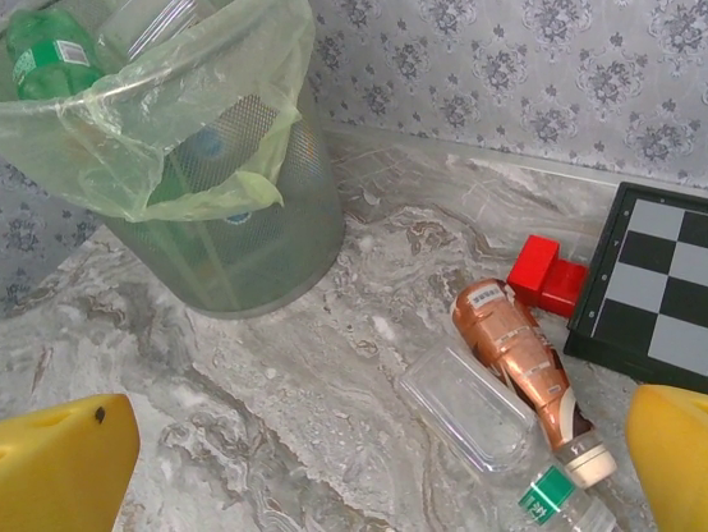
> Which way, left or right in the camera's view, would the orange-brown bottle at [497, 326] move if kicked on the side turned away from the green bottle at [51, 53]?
Left
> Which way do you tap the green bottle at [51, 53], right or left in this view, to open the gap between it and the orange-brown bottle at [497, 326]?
Left
